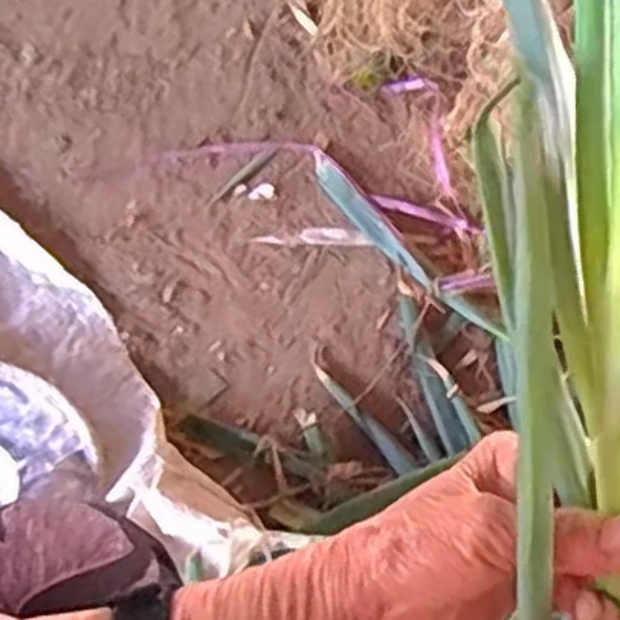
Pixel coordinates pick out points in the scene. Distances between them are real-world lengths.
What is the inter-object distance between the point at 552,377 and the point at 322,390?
0.593 m

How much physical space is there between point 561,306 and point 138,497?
0.515 metres

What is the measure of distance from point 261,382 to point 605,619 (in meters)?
0.646

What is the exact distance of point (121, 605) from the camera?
36.7 cm

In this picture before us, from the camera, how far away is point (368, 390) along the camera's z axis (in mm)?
902

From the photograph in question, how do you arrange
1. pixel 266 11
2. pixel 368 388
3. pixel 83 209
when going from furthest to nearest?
1. pixel 266 11
2. pixel 83 209
3. pixel 368 388

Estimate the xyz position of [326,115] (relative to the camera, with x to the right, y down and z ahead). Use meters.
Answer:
(0.023, -0.230, 1.107)

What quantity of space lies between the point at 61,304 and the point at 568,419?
757 millimetres

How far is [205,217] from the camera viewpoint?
105.4 centimetres

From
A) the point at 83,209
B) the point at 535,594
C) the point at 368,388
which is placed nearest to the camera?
the point at 535,594

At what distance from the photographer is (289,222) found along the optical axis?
1036mm

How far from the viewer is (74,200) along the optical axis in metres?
1.084

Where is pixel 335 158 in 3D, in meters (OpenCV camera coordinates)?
(0.033, -0.173, 1.068)

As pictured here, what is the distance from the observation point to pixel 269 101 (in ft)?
3.699

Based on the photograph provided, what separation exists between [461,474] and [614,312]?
8.8 cm

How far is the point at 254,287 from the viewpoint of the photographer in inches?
39.58

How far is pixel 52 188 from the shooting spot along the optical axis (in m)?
1.096

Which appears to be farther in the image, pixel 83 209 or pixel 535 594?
pixel 83 209

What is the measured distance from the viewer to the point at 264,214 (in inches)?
41.06

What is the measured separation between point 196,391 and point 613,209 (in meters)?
0.669

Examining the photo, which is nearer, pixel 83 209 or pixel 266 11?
pixel 83 209

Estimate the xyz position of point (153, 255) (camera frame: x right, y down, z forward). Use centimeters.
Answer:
(-16.2, -5.8, 103.8)
